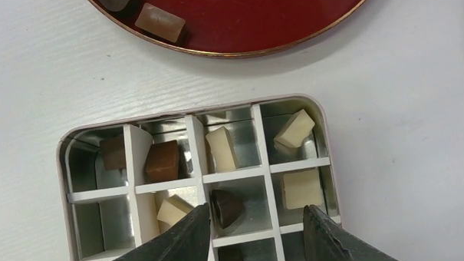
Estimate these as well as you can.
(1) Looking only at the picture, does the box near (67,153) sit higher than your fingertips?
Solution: yes
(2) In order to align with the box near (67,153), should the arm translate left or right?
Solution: left
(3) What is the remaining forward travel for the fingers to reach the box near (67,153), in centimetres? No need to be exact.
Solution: 7 centimetres
